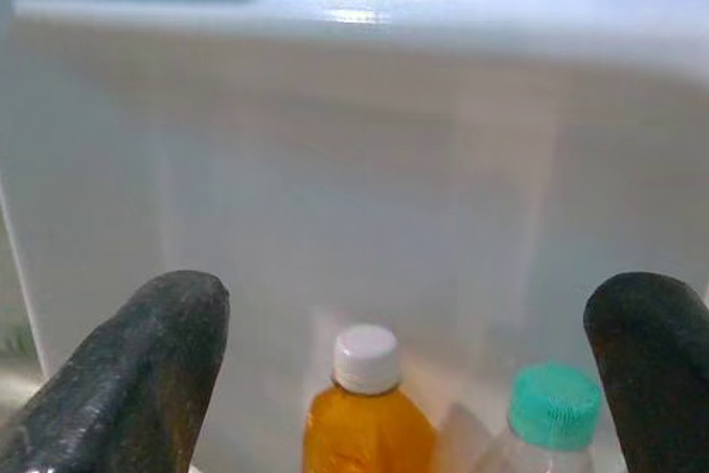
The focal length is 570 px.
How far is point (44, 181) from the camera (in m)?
0.308
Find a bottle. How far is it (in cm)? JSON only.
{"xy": [368, 438], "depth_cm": 24.7}
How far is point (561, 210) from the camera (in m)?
0.192
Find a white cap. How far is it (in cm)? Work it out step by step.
Pixel: (368, 368)
Edge pixels: (367, 325), (367, 394)
Size in pixels = 394 - 325 = 69 px
True size: about 3.1 cm
Depth = focal length * true size / size in pixels = 570 * 3.1 / 69 = 25.6 cm
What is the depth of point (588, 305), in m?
0.101
